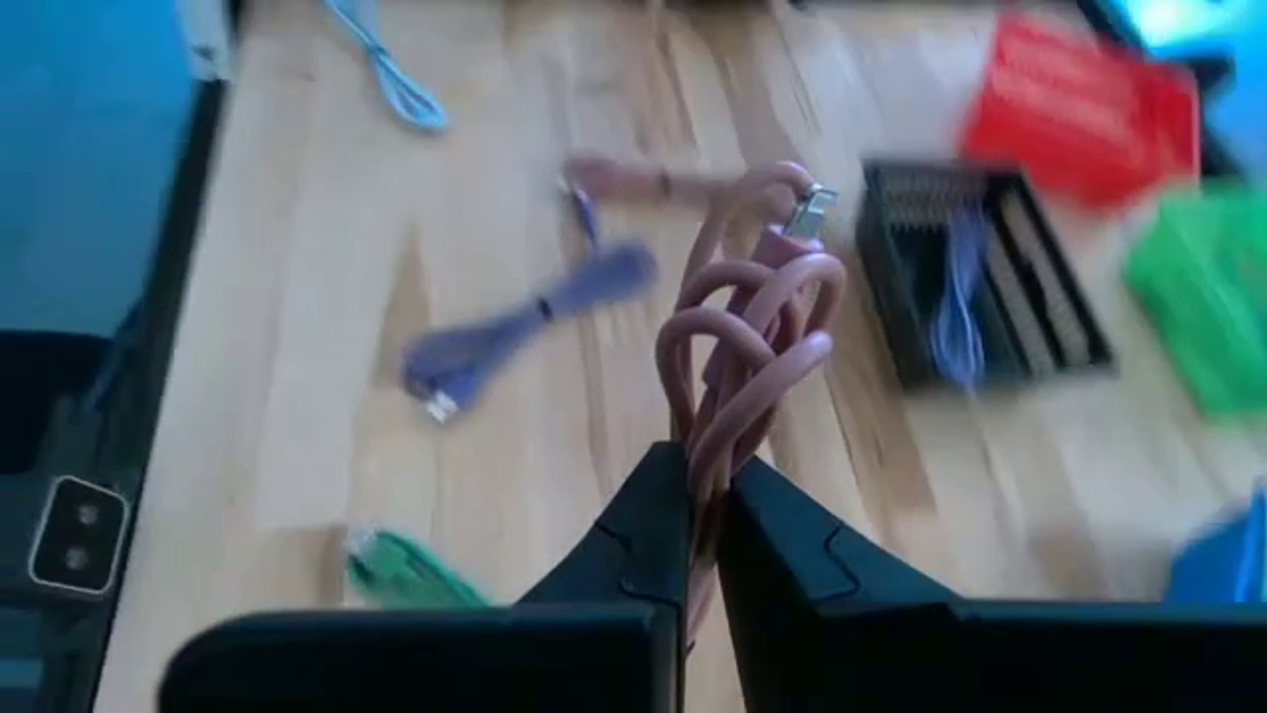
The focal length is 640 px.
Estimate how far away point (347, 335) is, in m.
0.361
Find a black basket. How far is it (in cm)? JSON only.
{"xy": [1044, 339], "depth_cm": 39.3}
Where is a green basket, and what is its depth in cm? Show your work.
Location: (1198, 258)
Opposite edges: (1195, 195), (1195, 401)
Apparent size = 401 - 195 = 206 px
Actual size ≈ 13.6 cm
Distance from the camera = focal length * actual size / apparent size = 640 * 13.6 / 206 = 42.3 cm
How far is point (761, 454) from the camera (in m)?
0.355
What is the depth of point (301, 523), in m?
0.311
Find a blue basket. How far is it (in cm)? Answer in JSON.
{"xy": [1220, 563], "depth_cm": 32.1}
